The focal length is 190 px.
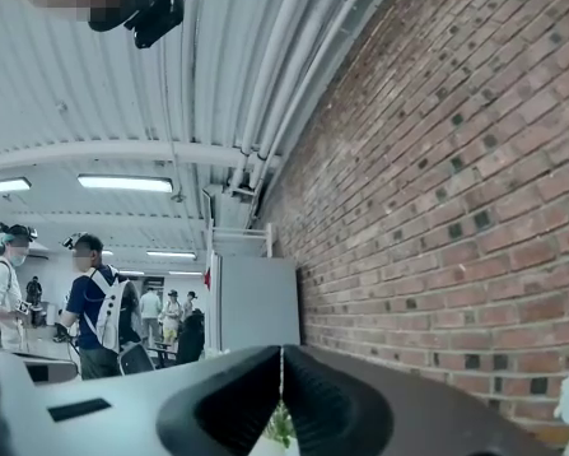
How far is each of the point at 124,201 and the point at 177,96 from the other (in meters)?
2.158

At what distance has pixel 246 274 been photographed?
110.4cm

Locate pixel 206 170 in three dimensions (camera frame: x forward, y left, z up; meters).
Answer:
(2.332, 0.988, 0.755)

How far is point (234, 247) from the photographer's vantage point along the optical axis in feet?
6.557

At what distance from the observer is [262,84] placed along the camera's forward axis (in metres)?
1.120

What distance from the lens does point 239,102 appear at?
1.593m

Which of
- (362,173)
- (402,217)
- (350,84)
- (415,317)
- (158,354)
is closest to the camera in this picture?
(415,317)

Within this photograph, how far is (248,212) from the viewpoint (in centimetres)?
264.5

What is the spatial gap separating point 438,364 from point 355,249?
54.3cm

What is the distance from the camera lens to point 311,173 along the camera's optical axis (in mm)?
1308

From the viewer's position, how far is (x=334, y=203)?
3.322ft

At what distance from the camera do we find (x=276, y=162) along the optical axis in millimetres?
2141

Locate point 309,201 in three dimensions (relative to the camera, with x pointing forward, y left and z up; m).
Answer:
(1.285, -0.171, 0.177)

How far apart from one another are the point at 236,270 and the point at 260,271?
0.148 meters

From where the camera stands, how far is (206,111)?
161.6cm

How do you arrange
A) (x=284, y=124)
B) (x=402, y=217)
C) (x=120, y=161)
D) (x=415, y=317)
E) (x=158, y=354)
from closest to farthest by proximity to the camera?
(x=415, y=317) → (x=402, y=217) → (x=284, y=124) → (x=158, y=354) → (x=120, y=161)

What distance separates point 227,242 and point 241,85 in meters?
1.445

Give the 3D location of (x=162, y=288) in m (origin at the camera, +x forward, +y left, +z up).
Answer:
(3.395, 2.508, -1.196)

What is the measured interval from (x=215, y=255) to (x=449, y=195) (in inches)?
44.03

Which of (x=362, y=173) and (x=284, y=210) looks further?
(x=284, y=210)

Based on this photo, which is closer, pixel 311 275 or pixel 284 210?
pixel 311 275

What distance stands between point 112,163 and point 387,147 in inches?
112.77

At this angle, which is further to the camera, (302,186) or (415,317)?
(302,186)
